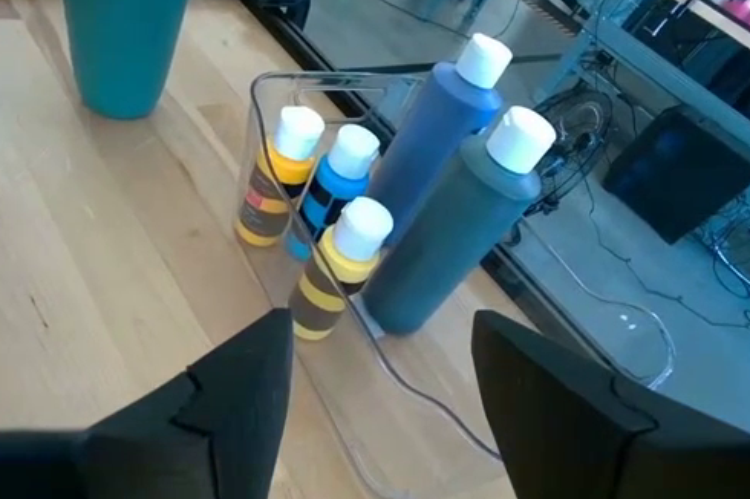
Width-wise, the white cap @ column 485, row 57 comes in at 26 millimetres.
A string stretched from the blue bottle @ column 339, row 182 to the white cap @ column 485, row 57 would measure 115 millimetres.
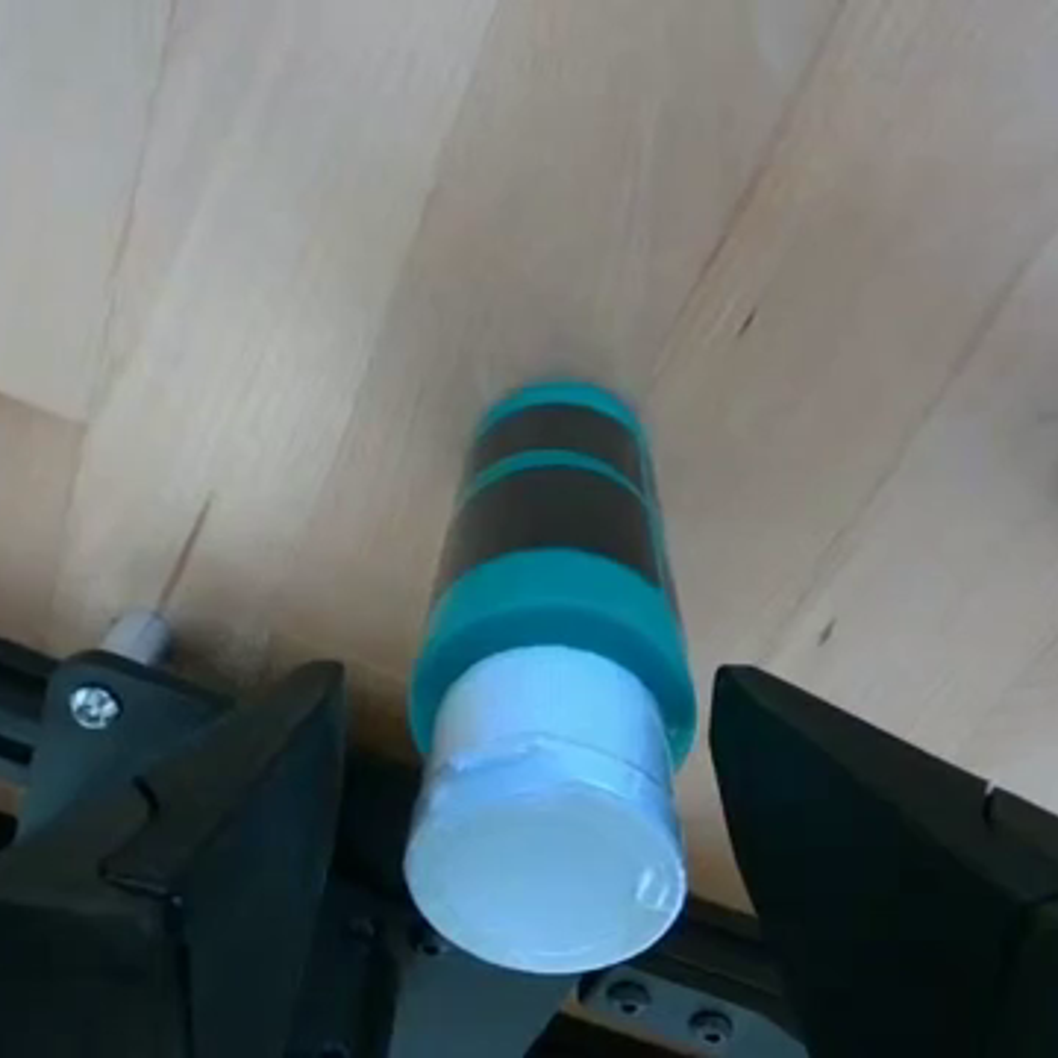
Width-wise, the small teal paint bottle @ column 551, row 680 comes in at 31 millimetres.
A string stretched from the small teal paint bottle @ column 551, row 680 to the silver screw @ column 92, row 700 would measure 118 millimetres.
